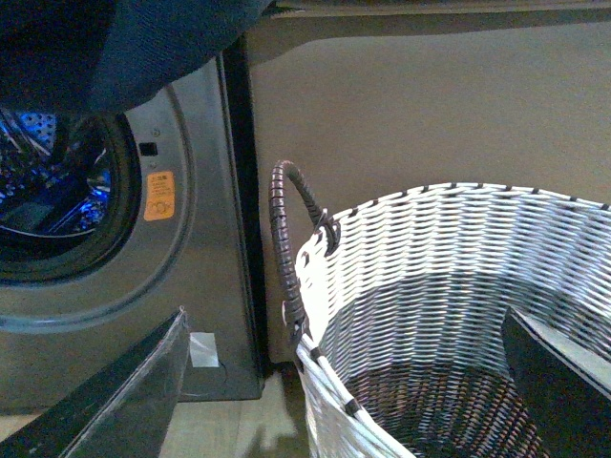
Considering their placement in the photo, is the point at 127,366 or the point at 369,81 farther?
the point at 369,81

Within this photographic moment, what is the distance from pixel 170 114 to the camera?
387mm

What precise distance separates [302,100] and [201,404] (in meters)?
0.511

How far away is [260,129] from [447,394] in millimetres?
431

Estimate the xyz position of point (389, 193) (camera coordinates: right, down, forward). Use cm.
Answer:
(9.9, -4.8, 45.2)

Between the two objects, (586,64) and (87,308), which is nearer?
(586,64)

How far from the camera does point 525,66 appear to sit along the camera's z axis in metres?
0.382

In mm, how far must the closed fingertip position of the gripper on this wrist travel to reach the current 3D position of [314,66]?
339

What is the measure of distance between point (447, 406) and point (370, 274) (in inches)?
10.04

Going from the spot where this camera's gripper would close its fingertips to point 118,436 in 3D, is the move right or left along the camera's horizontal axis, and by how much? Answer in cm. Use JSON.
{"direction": "left", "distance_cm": 4.2}

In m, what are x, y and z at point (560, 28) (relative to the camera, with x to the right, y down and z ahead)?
(0.249, -0.201, 0.368)

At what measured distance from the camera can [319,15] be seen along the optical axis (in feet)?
1.179

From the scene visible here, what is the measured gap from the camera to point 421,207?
1.364 ft

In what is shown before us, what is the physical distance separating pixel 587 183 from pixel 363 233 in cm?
29.1

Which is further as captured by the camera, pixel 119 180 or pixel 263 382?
pixel 263 382

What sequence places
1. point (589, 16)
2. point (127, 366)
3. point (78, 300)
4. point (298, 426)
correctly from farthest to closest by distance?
point (298, 426) → point (78, 300) → point (589, 16) → point (127, 366)

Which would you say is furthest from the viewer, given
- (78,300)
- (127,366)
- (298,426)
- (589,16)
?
(298,426)

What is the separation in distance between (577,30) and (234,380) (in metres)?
0.611

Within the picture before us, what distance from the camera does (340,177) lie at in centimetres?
44.2

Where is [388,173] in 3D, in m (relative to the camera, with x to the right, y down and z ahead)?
(0.095, -0.070, 0.438)

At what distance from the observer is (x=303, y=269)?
0.896 ft

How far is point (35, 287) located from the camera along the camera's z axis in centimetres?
49.6

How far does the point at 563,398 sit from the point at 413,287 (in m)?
0.395

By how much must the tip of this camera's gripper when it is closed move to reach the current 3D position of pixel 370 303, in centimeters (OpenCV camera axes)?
(6.7, 5.9, 34.0)

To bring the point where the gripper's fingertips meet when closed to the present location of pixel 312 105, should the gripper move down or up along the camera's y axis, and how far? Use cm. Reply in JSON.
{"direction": "up", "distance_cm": 15.8}

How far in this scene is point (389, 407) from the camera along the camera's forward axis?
52.2 cm

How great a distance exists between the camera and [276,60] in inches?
14.96
